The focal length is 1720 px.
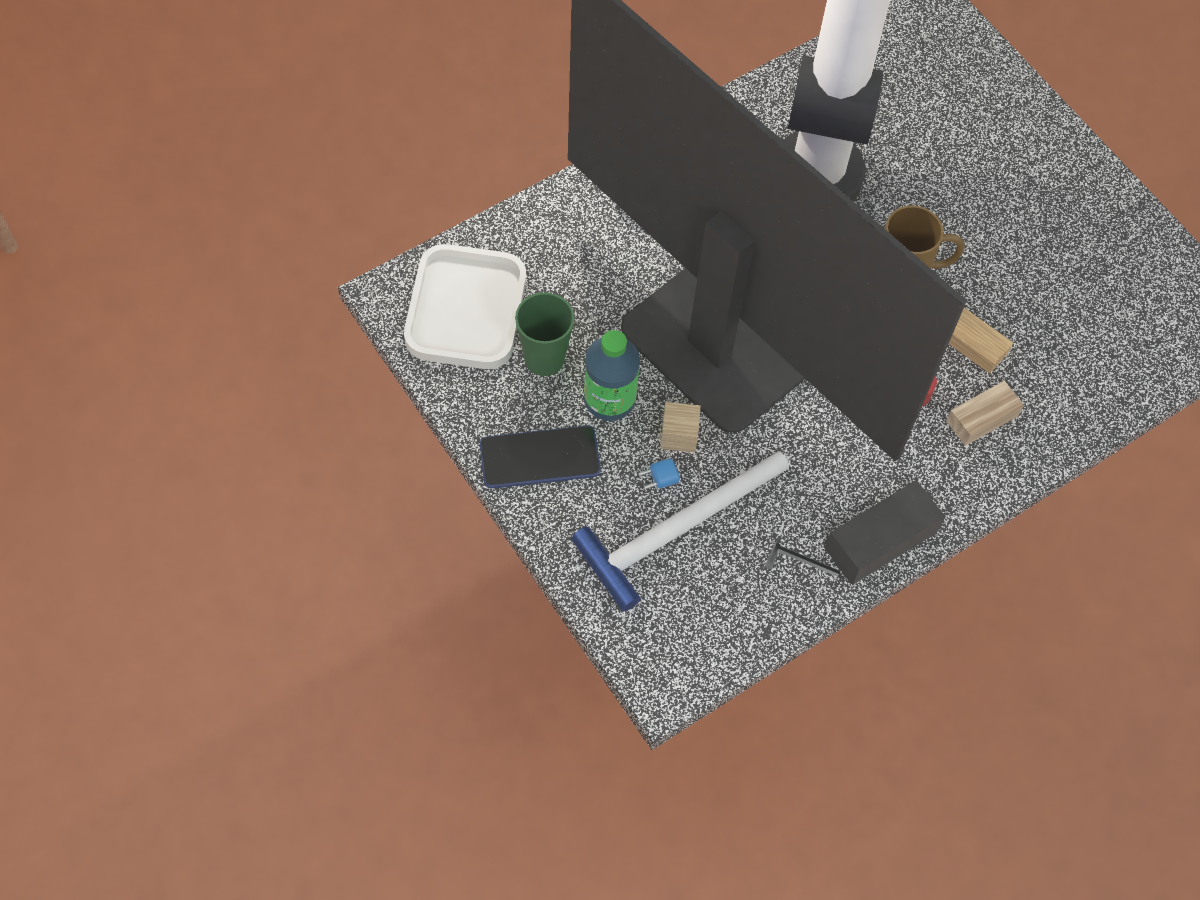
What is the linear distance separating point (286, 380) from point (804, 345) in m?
1.321

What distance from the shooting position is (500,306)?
2.228 metres

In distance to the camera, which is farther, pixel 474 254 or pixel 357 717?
pixel 357 717

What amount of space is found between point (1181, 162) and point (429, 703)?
1.798 metres

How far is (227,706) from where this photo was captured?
2804 millimetres

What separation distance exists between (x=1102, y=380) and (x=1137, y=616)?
848 mm

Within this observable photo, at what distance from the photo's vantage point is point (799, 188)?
71.36 inches

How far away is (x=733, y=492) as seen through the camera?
209.7 centimetres

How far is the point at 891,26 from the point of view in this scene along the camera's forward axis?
2.459 m

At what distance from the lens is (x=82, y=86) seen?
334.8 centimetres

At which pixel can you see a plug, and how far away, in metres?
(662, 474), 2.111 metres

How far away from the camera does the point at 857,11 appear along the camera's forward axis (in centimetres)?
203.8

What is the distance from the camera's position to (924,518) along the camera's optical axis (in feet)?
6.764

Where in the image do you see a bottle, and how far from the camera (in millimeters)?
(611, 376), 2069 millimeters

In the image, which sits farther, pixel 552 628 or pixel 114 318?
pixel 114 318

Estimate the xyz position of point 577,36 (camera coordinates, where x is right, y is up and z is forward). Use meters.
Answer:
(-0.026, 0.477, 1.982)

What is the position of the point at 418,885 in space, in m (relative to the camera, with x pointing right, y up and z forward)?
(-0.284, -0.681, 2.685)

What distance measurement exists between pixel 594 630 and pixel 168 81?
1.823 meters

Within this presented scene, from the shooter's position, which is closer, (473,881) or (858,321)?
(858,321)
